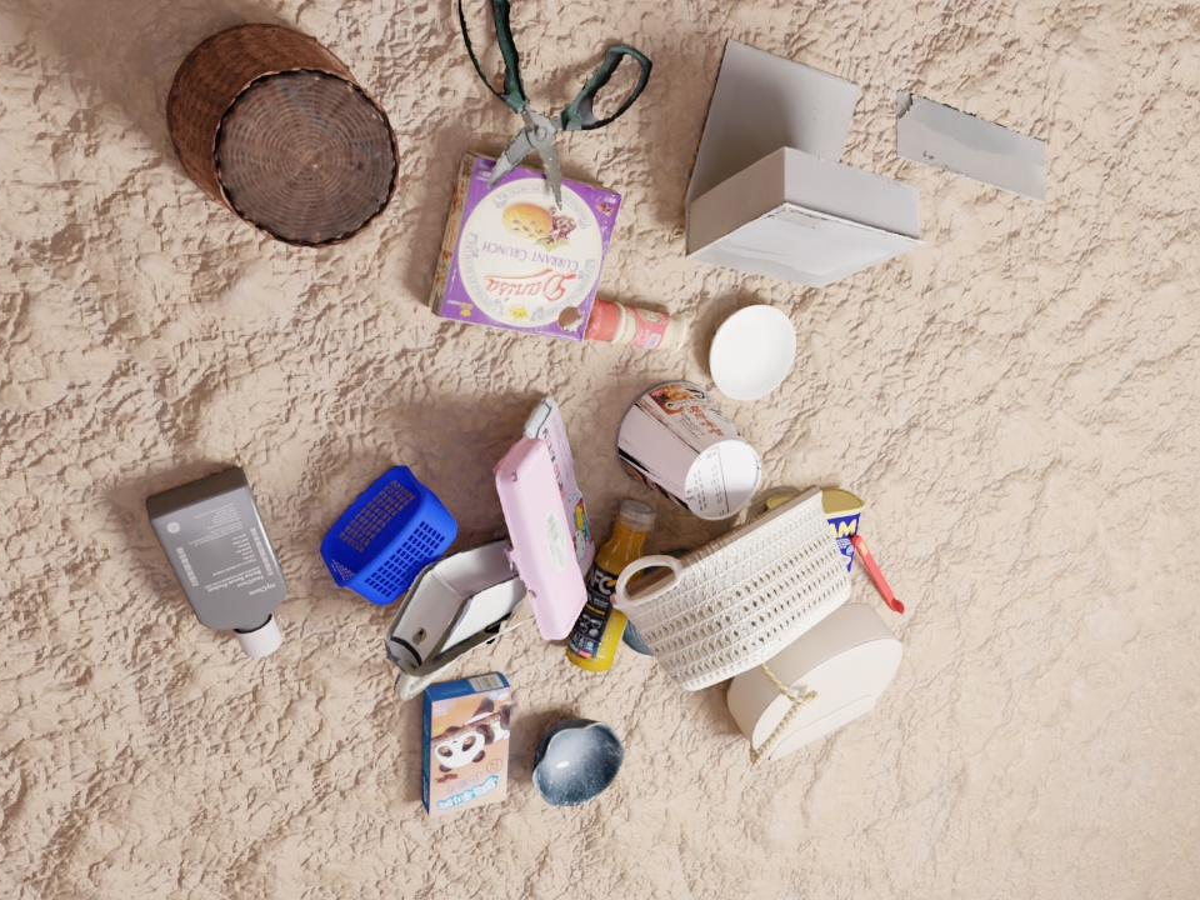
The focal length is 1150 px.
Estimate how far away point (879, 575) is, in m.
1.39
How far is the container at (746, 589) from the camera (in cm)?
117.6
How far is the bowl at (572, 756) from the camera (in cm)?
128.8
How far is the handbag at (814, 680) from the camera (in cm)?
136.8
